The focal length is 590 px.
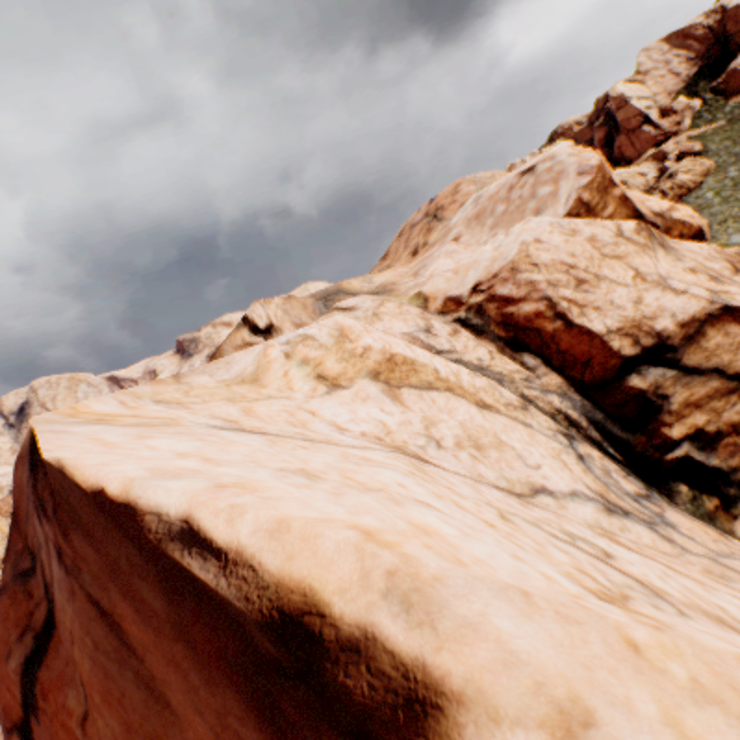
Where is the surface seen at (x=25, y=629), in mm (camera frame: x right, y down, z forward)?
(-3338, 2514, 5303)

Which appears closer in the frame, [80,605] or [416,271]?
[80,605]

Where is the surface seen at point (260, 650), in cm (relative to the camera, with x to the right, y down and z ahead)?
(-57, 144, 292)

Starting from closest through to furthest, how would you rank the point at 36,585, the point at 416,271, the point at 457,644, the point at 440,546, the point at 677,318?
the point at 457,644 → the point at 440,546 → the point at 36,585 → the point at 677,318 → the point at 416,271

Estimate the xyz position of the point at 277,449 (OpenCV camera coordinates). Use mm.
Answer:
(-892, 763, 5502)

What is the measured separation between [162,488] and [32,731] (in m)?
3.84

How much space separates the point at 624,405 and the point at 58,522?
1346cm

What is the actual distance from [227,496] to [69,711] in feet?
9.14

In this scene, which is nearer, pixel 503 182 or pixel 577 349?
pixel 577 349

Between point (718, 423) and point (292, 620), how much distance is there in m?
14.6

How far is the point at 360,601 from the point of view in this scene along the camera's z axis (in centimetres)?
280

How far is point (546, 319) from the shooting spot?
1508 cm

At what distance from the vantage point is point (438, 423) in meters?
10.0

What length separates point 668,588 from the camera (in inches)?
251

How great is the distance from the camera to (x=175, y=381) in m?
8.44

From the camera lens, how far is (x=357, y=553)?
295 cm

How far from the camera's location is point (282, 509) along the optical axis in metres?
3.34

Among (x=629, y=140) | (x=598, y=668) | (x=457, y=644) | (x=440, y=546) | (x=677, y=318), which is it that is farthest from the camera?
(x=629, y=140)

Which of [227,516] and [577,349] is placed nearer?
[227,516]

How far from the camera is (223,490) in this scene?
3547 mm

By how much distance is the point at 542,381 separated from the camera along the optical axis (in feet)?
49.3

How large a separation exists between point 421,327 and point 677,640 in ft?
39.2

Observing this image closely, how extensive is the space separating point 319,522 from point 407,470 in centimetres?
307
